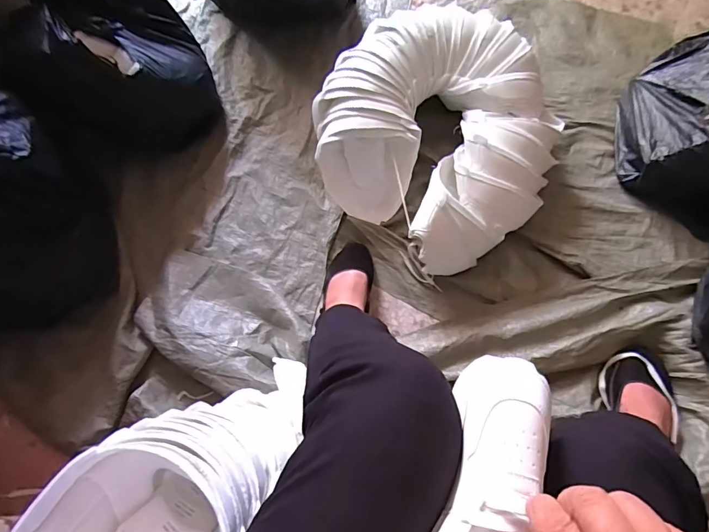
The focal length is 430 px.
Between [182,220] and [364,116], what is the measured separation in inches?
17.69

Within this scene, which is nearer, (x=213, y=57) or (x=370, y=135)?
(x=370, y=135)

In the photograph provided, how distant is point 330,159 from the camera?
2.805 ft

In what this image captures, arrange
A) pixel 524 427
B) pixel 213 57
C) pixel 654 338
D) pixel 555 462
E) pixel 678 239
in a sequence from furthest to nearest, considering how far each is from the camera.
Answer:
1. pixel 213 57
2. pixel 678 239
3. pixel 654 338
4. pixel 555 462
5. pixel 524 427

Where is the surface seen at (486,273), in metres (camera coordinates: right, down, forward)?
(0.257, 0.014, 0.829)

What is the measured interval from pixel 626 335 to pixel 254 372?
2.138 ft

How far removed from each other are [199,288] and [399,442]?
25.86 inches

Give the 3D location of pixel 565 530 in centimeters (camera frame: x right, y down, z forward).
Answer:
(10.7, 13.4, 21.4)

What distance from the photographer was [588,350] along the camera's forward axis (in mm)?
728

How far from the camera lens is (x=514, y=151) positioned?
2.608 ft

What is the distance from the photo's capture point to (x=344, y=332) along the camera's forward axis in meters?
0.531

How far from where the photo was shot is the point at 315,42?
1042 mm

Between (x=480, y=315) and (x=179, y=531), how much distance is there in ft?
1.907

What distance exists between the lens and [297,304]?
0.843m

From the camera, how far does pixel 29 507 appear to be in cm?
35.6

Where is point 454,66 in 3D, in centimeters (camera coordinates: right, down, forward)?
(20.0, -39.7, 85.6)

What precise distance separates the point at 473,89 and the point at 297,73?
45.8 cm

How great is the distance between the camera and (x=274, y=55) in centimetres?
106.7

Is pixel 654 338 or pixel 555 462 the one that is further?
pixel 654 338

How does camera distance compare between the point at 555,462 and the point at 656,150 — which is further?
the point at 656,150

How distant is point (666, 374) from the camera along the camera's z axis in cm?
71.7

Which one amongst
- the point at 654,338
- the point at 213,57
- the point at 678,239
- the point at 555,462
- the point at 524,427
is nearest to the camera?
the point at 524,427

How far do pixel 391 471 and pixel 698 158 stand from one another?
0.839 m
